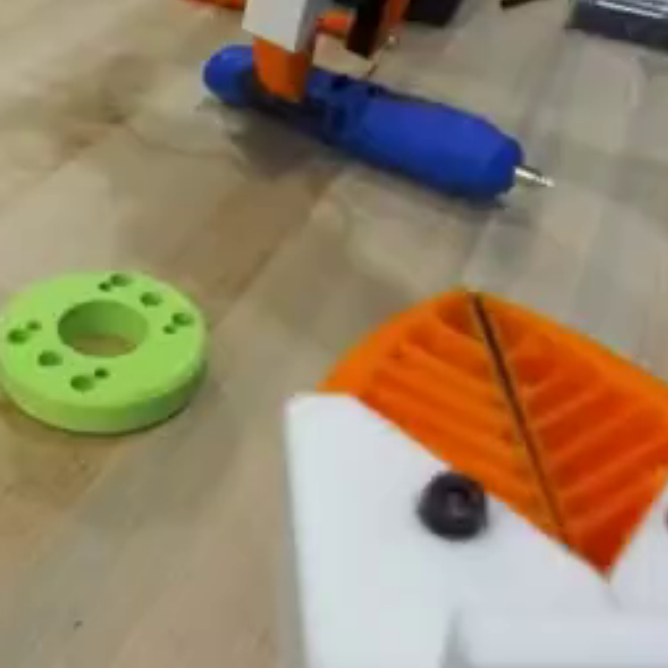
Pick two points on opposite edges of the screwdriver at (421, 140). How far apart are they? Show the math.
Physical size ≈ 22.3 cm
Endpoints: (207, 69), (551, 184)
Apparent size = sqrt((551 - 207)^2 + (184 - 69)^2) = 363 px
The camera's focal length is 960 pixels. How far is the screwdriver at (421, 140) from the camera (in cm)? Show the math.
Distance = focal length * physical size / apparent size = 960 * 22.3 / 363 = 59.0 cm
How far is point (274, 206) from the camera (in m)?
0.531
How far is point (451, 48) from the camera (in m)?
0.746
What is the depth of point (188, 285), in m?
0.463
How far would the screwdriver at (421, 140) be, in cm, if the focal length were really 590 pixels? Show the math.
Distance = focal length * physical size / apparent size = 590 * 22.3 / 363 = 36.2 cm
